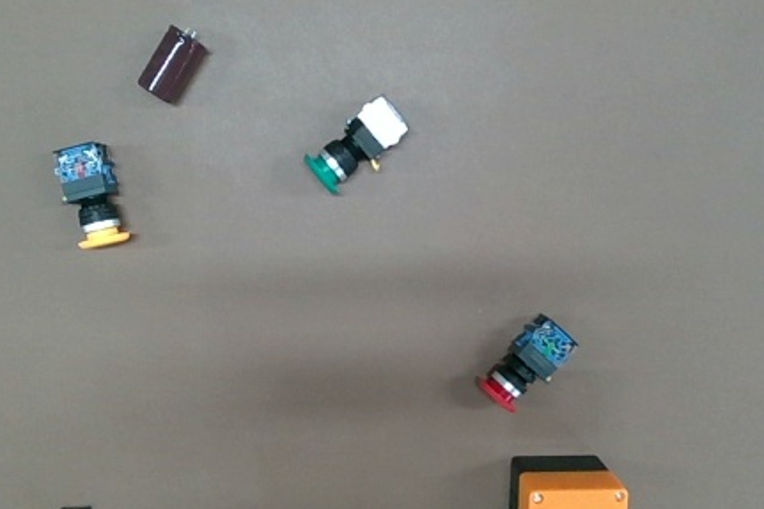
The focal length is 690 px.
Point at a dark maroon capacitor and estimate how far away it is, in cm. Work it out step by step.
Pixel: (179, 52)
Edge pixels: (154, 95), (192, 33)
Span in the image = sqrt((192 - 154)**2 + (95 - 33)**2) = 73 px
Real span ~ 5.4 cm
Depth = focal length * real span / span in the image = 690 * 5.4 / 73 = 51.0 cm
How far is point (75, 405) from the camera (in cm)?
58.1
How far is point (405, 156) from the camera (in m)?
0.544
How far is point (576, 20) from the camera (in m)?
0.525
